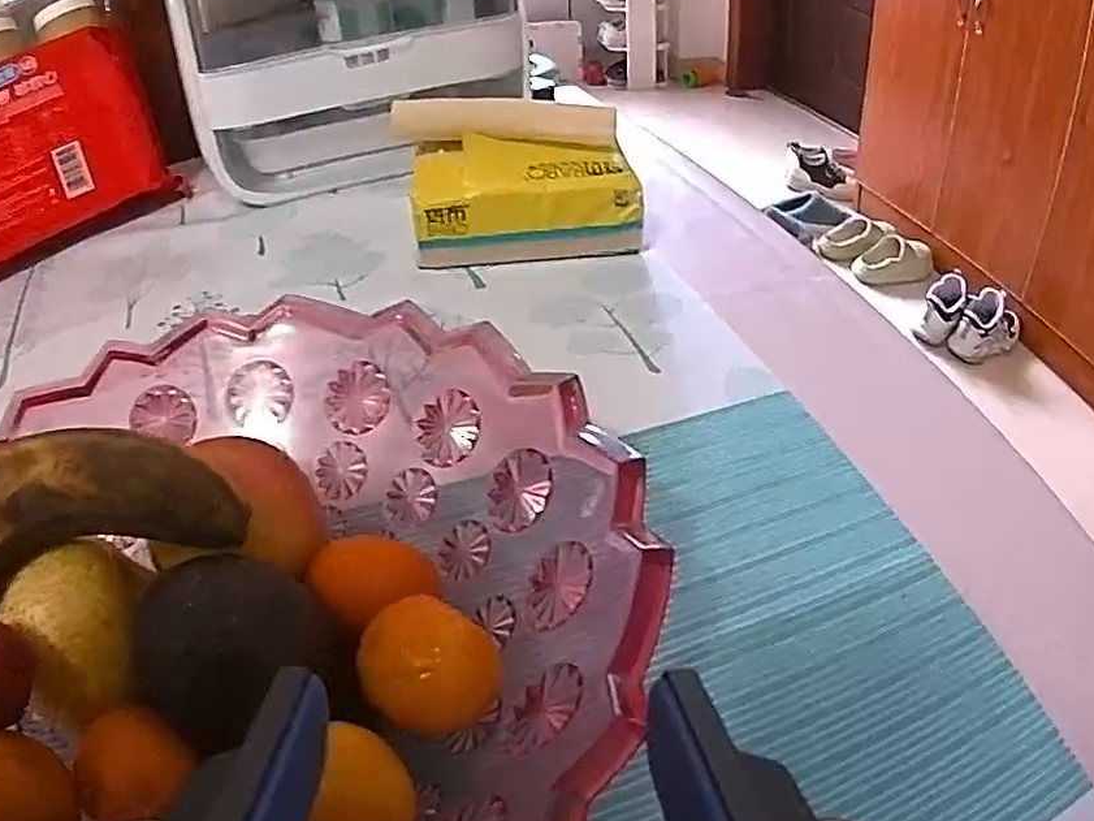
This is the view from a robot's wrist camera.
Were the photo reflected across its vertical midline, where would the brown banana end up, left or right? right
From the camera's view, which of right or left makes the statement 'the brown banana lies to the ___ of the yellow tissue pack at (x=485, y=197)' true? left
If both were the same real size, which would look bigger in the photo: the yellow tissue pack or the brown banana? the brown banana
Relative to the yellow tissue pack, does the brown banana belong to the background or the foreground of the shot? the foreground
